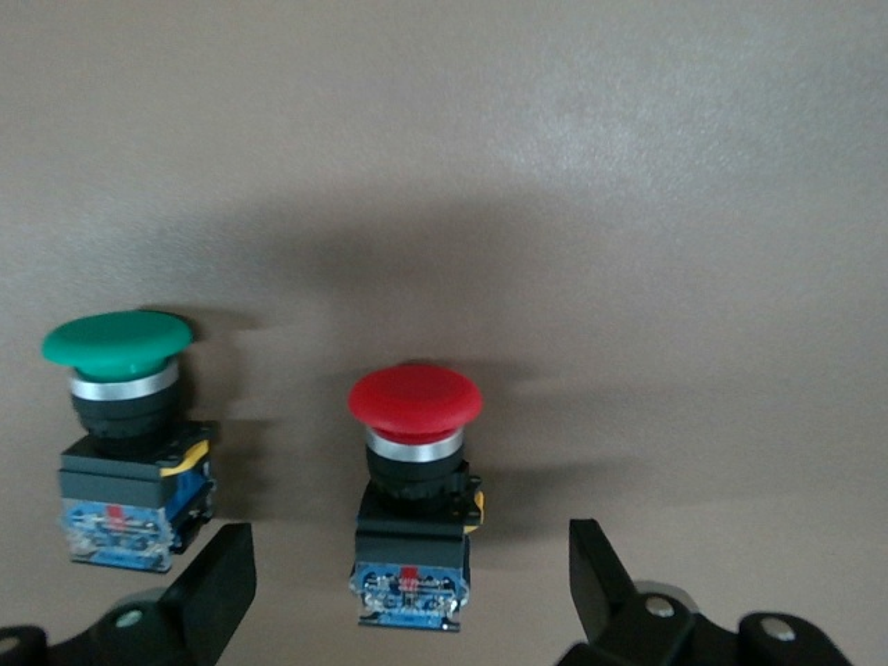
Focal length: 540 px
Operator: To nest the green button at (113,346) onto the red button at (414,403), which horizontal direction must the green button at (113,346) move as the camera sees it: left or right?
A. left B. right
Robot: B.
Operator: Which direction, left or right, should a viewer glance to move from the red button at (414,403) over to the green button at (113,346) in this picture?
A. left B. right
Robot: A.
